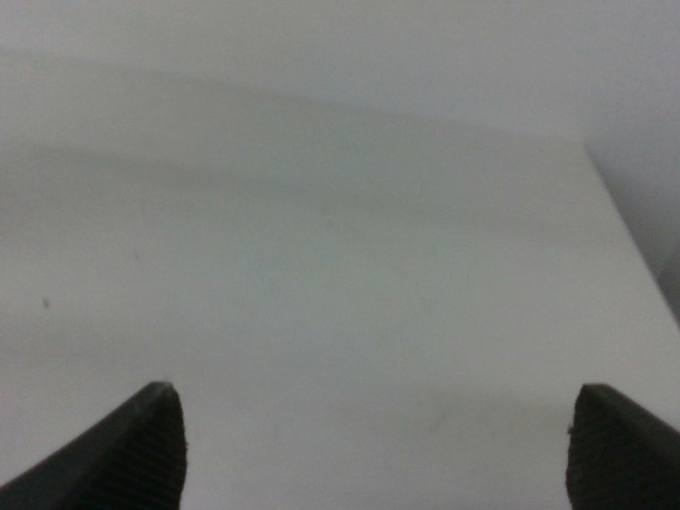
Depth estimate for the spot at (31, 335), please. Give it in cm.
Roughly 32.1 centimeters.
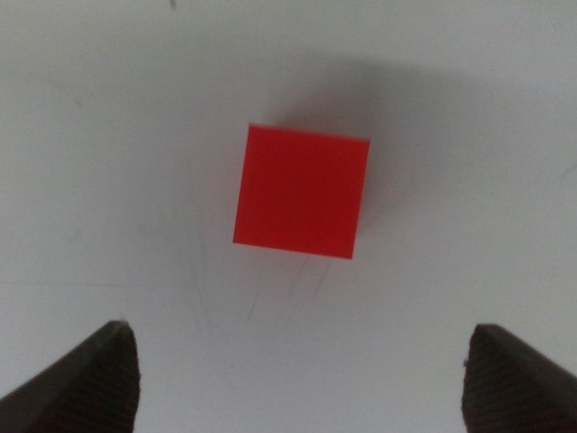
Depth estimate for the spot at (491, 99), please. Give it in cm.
Roughly 27.2 centimeters.
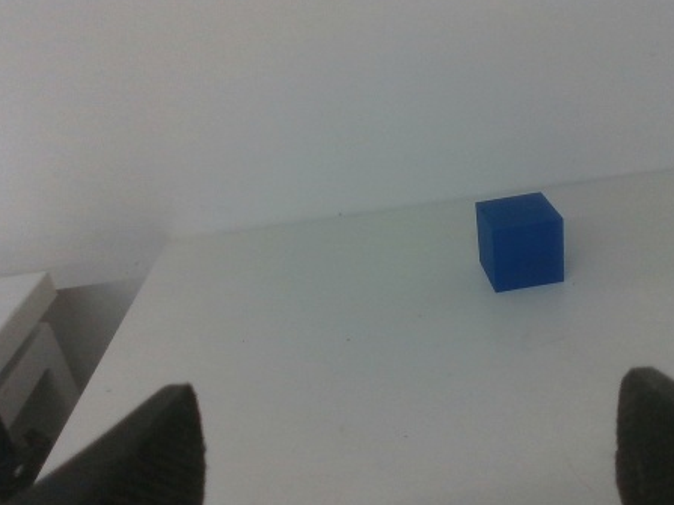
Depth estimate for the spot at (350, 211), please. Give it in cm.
Roughly 66.2 centimeters.
